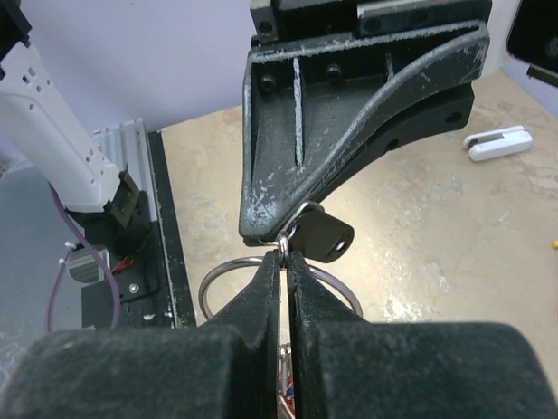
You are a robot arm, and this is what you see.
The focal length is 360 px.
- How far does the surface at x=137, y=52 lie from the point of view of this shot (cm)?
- That's 64.0 cm.
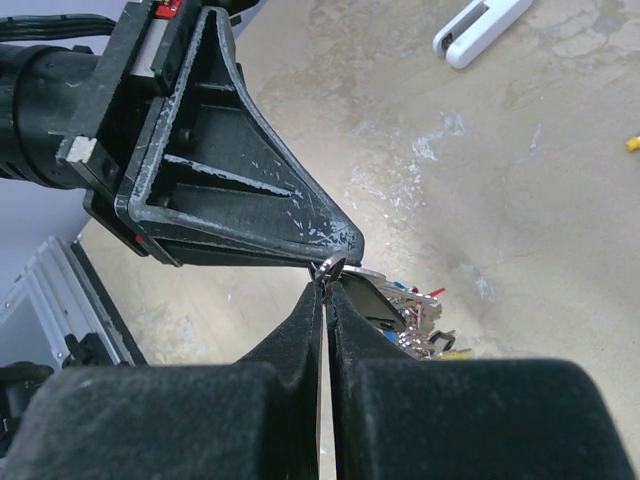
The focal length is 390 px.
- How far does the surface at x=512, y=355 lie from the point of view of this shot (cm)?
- That's 34.1 cm.
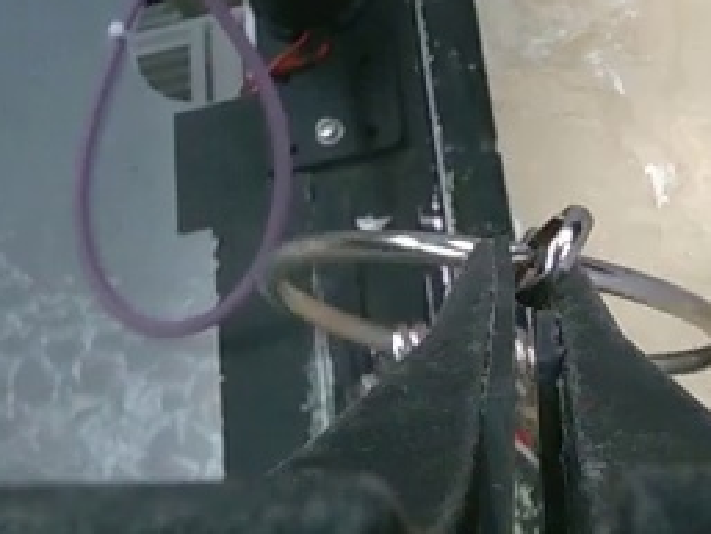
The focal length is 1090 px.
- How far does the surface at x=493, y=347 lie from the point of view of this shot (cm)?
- That's 10.0 cm.
